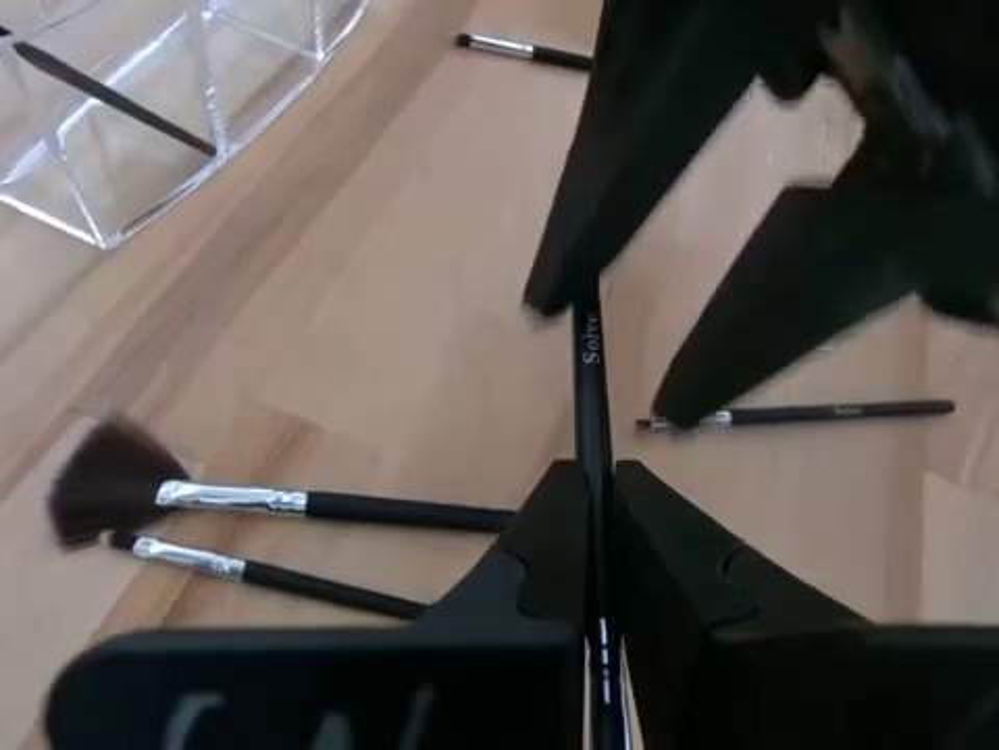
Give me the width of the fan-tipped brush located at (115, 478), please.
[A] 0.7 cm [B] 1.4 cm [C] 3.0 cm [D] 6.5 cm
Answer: C
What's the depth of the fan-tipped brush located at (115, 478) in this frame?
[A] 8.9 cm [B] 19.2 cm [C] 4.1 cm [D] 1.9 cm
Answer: B
